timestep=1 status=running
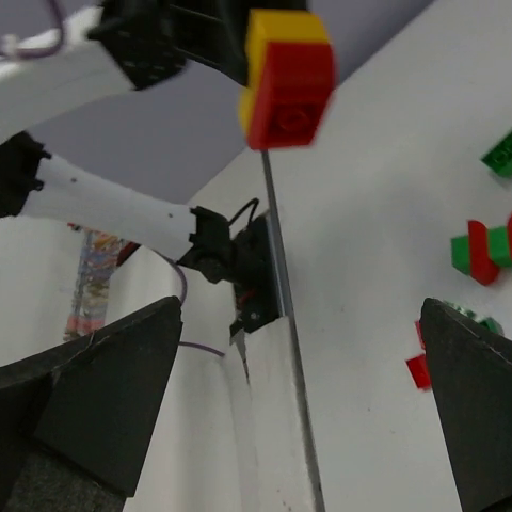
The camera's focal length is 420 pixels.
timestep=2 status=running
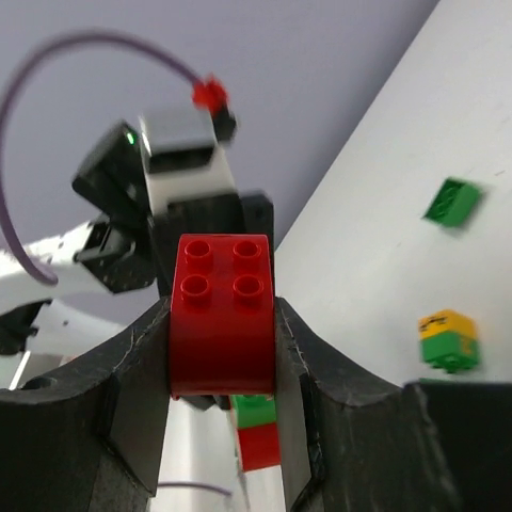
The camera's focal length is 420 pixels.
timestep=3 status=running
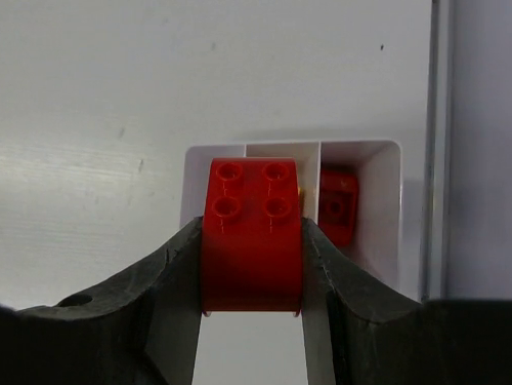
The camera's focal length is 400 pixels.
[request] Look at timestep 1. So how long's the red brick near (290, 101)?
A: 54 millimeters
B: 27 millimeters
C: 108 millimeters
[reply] A
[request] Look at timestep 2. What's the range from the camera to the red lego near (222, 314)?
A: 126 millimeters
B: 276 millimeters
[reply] A
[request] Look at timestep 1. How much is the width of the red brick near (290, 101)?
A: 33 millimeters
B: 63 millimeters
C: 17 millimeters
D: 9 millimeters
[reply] A
